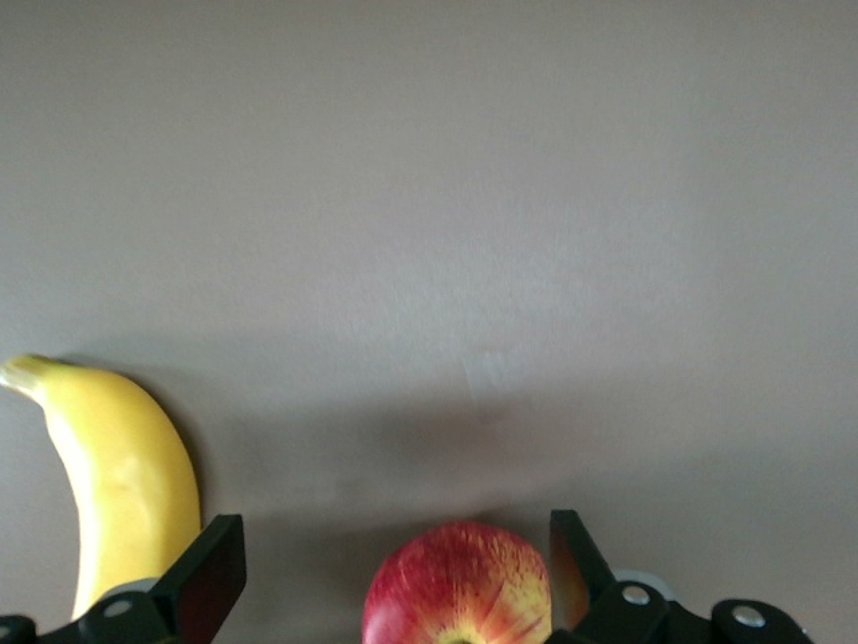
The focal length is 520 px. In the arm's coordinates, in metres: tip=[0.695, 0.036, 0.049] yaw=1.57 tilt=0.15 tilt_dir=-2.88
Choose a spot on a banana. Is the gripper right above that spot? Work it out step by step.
Banana: pixel (128, 483)
Spot straight below the gripper: (414, 481)
Gap right in the picture ≈ -0.108 m
Gap up in the picture ≈ 0.006 m
Picture right, in the arm's axes = (cos(yaw), sin(yaw)) = (cos(1.57), sin(1.57)) = (0.001, 1.000)
Picture up, in the arm's axes = (-sin(yaw), cos(yaw)) = (-1.000, 0.001)
Move = gap right × picture right + gap up × picture up = -0.108 × (0.001, 1.000) + 0.006 × (-1.000, 0.001) = (-0.006, -0.108) m
Goal = tip + move = (0.695, 0.036) + (-0.006, -0.108) = (0.689, -0.072) m
Distance to move = √((-0.006)² + (-0.108)²) = 0.108 m
Lined up (within 0.02 m)? 0.108 ≥ 0.02, so no
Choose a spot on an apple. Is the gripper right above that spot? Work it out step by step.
Apple: pixel (463, 592)
Spot straight below the gripper: (414, 481)
Gap right in the picture ≈ 0.019 m
Gap up in the picture ≈ -0.024 m
Picture right, in the arm's axes = (cos(yaw), sin(yaw)) = (cos(1.57), sin(1.57)) = (0.001, 1.000)
Picture up, in the arm's axes = (-sin(yaw), cos(yaw)) = (-1.000, 0.001)
Move = gap right × picture right + gap up × picture up = 0.019 × (0.001, 1.000) + (-0.024) × (-1.000, 0.001) = (0.024, 0.019) m
Goal = tip + move = (0.695, 0.036) + (0.024, 0.019) = (0.719, 0.055) m
Distance to move = √(0.024² + 0.019²) = 0.031 m
Lined up (within 0.02 m)? 0.031 ≥ 0.02, so no
